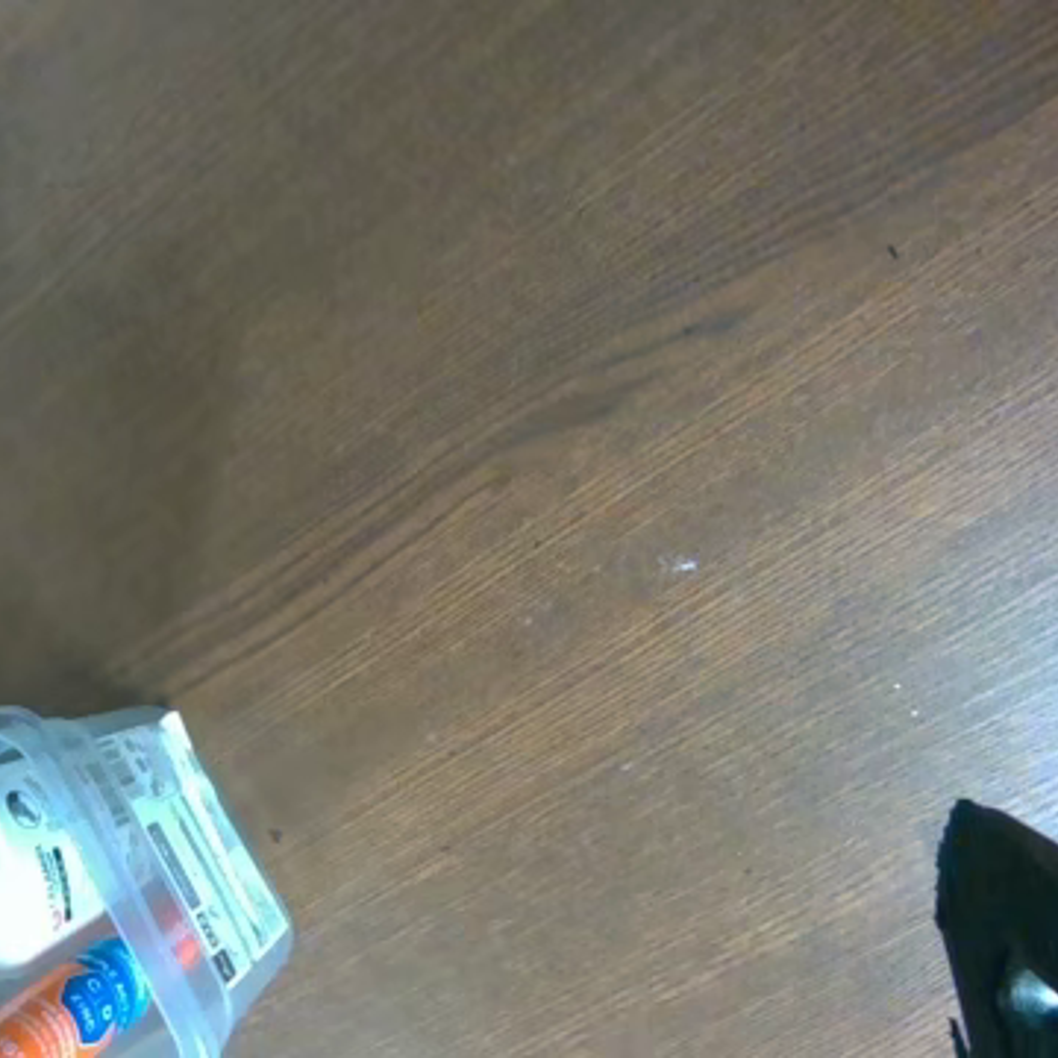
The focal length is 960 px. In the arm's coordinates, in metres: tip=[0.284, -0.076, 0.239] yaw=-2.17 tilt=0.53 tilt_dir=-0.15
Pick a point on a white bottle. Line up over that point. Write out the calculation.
White bottle: at (16, 856)
Going straight down, the gripper lands at: (591, 656)
Offset right in the image ≈ -0.166 m
Offset up in the image ≈ -0.057 m
Image right, in the arm's axes = (cos(yaw), sin(yaw)) = (cos(-2.17), sin(-2.17)) = (-0.564, -0.826)
Image up, in the arm's axes = (-sin(yaw), cos(yaw)) = (0.826, -0.564)
Move = offset right × image right + offset up × image up = -0.166 × (-0.564, -0.826) + (-0.057) × (0.826, -0.564) = (0.047, 0.169) m
New position = tip + move = (0.284, -0.076) + (0.047, 0.169) = (0.331, 0.093) m
Length of the move = √(0.047² + 0.169²) = 0.175 m
Lined up before moving (within 0.02 m)? 0.175 ≥ 0.02, so no
